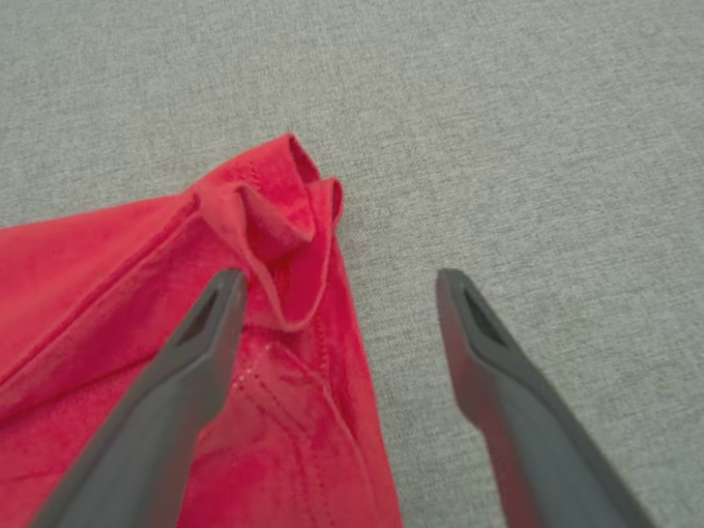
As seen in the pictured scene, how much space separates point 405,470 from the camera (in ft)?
0.45

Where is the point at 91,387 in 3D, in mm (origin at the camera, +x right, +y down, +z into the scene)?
(-78, 37, 139)

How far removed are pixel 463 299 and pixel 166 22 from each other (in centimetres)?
19.8

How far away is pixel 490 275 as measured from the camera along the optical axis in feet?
0.52

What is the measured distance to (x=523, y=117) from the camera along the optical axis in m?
0.18

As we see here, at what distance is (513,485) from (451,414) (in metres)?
0.07

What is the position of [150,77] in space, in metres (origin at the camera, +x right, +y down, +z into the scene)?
(-0.086, -0.080, 0.197)

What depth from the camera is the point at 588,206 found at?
0.547 feet

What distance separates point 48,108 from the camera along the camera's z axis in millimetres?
192

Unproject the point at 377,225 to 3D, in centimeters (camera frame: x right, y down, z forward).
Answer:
(0.9, -1.3, 16.5)

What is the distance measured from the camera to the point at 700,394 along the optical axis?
0.476 ft

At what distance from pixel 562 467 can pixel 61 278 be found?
0.15 meters

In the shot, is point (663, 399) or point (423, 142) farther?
point (423, 142)

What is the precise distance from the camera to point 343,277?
0.504ft

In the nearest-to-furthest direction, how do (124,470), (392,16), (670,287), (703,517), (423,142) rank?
(124,470)
(703,517)
(670,287)
(423,142)
(392,16)

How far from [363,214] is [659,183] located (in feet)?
0.34

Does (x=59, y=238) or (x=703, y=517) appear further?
(x=59, y=238)

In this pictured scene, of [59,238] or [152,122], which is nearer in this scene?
[59,238]

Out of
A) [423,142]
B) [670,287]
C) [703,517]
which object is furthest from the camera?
[423,142]

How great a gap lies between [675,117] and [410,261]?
0.12 metres

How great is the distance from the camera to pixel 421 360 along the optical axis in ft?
0.49

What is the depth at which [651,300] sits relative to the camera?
0.507ft

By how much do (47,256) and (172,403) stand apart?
4.47 inches
